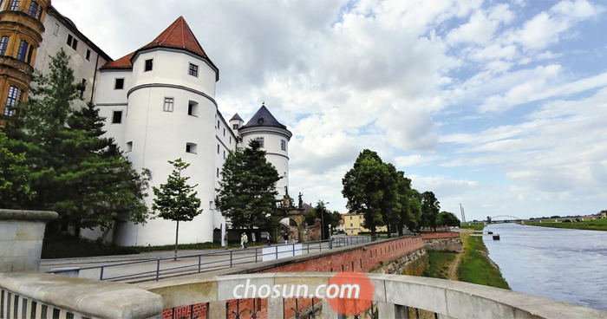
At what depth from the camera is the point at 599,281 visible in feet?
94.1

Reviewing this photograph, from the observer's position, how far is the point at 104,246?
20.1 meters

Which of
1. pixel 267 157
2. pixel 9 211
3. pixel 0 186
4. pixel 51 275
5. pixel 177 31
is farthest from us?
pixel 267 157

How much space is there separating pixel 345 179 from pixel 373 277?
1312 inches

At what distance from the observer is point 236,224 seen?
2767cm

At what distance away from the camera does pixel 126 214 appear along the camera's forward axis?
809 inches

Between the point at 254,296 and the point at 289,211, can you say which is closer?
the point at 254,296

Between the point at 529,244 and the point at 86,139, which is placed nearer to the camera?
the point at 86,139

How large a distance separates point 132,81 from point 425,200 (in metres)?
64.4

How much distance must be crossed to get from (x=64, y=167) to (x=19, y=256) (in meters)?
17.6

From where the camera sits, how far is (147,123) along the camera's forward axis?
25.7 m

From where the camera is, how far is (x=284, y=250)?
12.1m

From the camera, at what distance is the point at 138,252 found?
2108cm

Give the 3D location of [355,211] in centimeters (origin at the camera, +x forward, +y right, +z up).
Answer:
(3512, 595, -586)

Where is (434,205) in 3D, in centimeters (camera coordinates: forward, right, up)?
(7219, 3044, -1062)

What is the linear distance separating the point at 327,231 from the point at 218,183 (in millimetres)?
24393

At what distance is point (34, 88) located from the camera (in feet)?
76.3

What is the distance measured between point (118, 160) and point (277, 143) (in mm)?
27346

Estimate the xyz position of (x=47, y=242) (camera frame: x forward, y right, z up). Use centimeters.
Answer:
(1747, -1446, -467)

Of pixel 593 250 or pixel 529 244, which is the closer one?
pixel 593 250

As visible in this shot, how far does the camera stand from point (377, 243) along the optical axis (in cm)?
2597

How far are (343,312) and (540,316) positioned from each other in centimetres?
166

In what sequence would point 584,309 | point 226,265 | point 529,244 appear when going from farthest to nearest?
1. point 529,244
2. point 226,265
3. point 584,309
